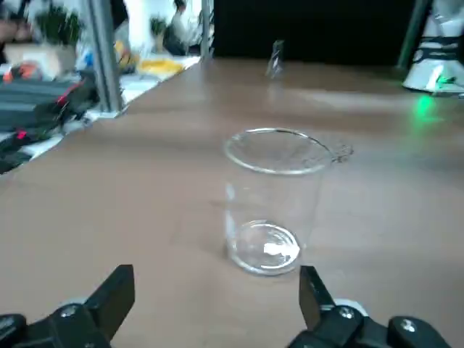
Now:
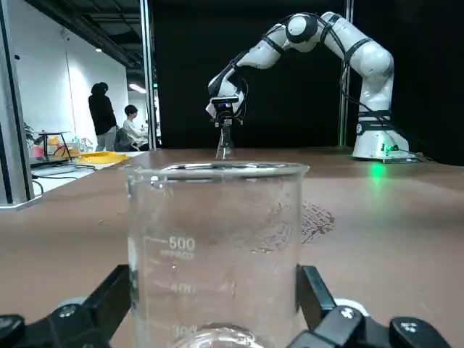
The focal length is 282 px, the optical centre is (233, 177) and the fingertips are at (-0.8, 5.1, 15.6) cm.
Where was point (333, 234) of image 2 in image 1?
[349, 164]
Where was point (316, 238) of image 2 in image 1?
[334, 165]
